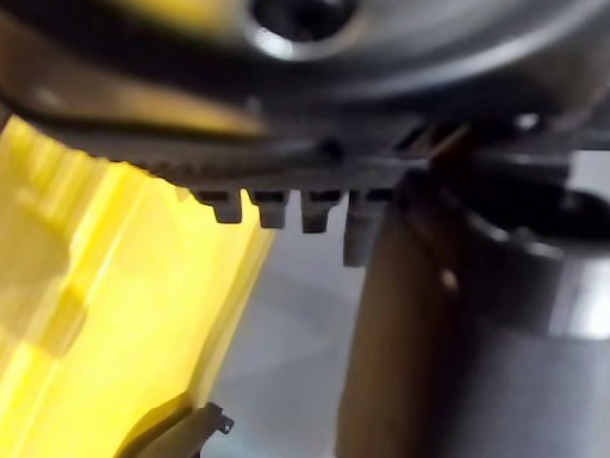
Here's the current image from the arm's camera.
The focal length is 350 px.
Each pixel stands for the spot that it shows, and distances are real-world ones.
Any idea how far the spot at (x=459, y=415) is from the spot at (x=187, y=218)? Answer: ~18.7 cm
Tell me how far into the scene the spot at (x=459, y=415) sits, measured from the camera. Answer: ~4.7 cm
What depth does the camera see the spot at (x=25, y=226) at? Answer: ~13.2 cm
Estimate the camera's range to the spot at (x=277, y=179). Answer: ~7.9 cm
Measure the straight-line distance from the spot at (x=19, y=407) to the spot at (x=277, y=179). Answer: ~14.0 cm
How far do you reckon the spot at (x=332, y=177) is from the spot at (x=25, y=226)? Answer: ~12.5 cm
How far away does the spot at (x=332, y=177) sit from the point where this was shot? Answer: ~7.4 cm
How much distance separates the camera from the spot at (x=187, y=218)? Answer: ~20.9 cm
